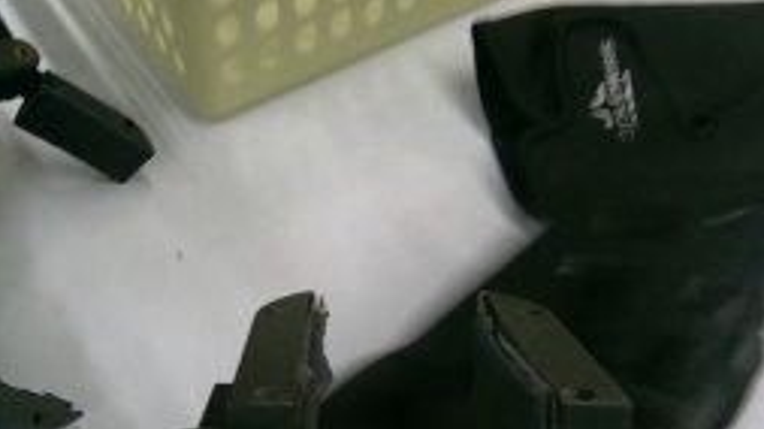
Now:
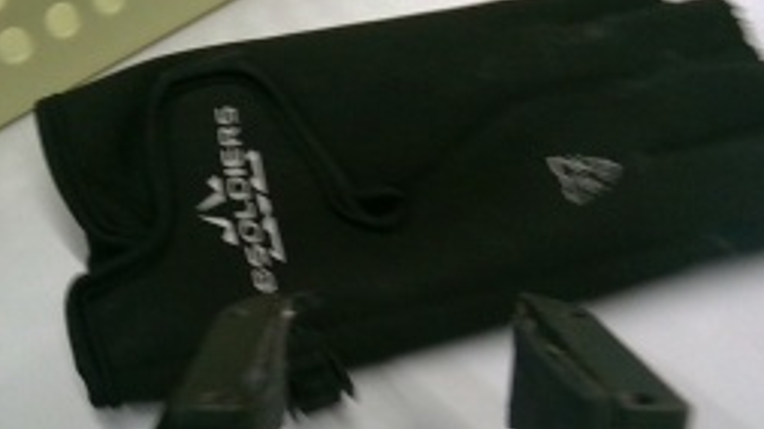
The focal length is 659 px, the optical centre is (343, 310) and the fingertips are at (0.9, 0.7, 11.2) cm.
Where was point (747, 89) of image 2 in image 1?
out of view
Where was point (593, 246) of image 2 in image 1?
out of view
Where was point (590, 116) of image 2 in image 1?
out of view
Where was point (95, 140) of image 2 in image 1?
[519, 54]
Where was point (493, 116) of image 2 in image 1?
out of view
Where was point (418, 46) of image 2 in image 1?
[725, 20]
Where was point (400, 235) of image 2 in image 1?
[710, 142]
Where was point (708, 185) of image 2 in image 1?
out of view
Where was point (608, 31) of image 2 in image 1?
out of view
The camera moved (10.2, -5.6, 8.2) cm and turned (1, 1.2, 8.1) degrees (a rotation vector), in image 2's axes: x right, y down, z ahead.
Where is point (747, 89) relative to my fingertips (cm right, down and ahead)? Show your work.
Same point in image 1: out of view, so can't triangulate
Depth by eye ≈ 15.8 cm
Right of the camera ≈ 9.8 cm
Down from the camera ≈ -5.4 cm
From the fingertips = (right, down, depth) − fingertips = (9.8, -5.4, 15.8) − (0.9, 0.7, 11.2) = (8.9, -6.1, 4.6) cm
If I closed now, would that point be between the fingertips? no
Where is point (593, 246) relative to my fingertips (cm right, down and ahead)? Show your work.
Same point in image 1: out of view, so can't triangulate
Depth by eye ≈ 14.5 cm
Right of the camera = (x − centre x) × depth ÷ focal length = (593 − 343) × 14.5 ÷ 659 = 5.5 cm
Down from the camera = (y − centre y) × depth ÷ focal length = (246 − 310) × 14.5 ÷ 659 = -1.4 cm
From the fingertips = (right, down, depth) − fingertips = (5.5, -1.4, 14.5) − (0.9, 0.7, 11.2) = (4.6, -2.1, 3.3) cm
If I closed now, would that point be between the fingertips? no
